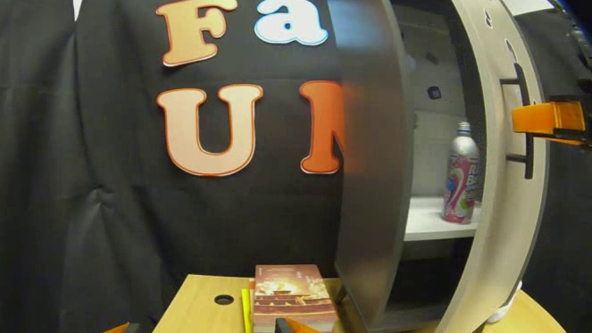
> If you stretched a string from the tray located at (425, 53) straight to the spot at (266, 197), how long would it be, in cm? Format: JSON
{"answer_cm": null}
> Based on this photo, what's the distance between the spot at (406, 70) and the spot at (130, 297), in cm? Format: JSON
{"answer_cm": 117.1}
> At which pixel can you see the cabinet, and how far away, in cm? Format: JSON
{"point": [404, 139], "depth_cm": 41.7}
